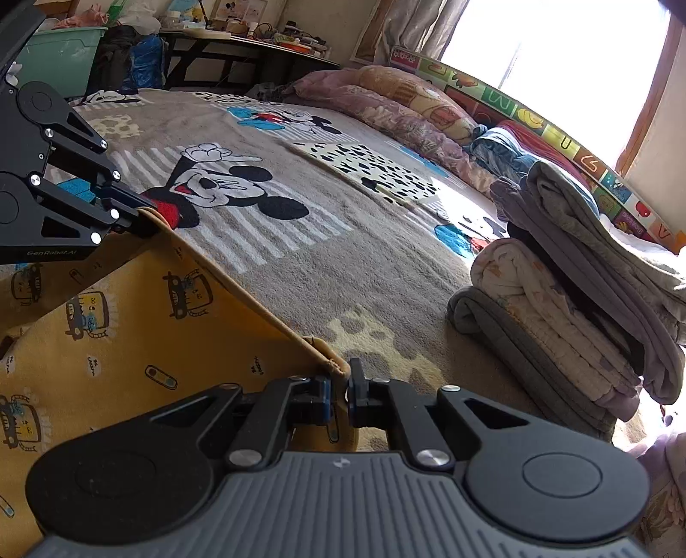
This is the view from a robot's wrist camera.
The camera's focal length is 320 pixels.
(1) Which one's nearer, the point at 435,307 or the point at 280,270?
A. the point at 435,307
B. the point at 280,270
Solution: B. the point at 280,270
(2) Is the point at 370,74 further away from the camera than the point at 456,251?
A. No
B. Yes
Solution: B. Yes
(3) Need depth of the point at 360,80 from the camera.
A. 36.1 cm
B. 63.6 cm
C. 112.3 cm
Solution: C. 112.3 cm
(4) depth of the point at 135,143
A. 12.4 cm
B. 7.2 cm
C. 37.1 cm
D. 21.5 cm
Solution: C. 37.1 cm
